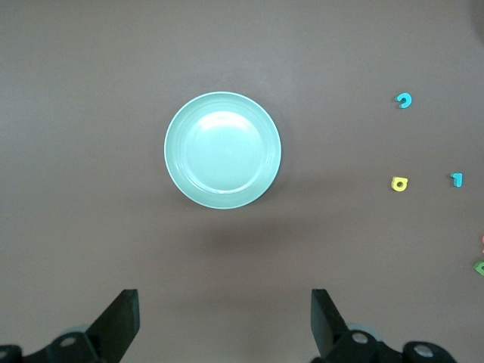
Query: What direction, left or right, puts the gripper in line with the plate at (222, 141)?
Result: Left
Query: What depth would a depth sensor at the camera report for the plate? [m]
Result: Approx. 0.512m
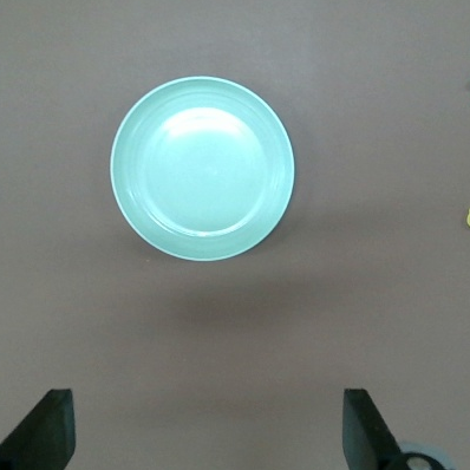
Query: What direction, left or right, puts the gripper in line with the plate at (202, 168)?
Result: Left
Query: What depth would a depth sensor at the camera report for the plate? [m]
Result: Approx. 0.512m
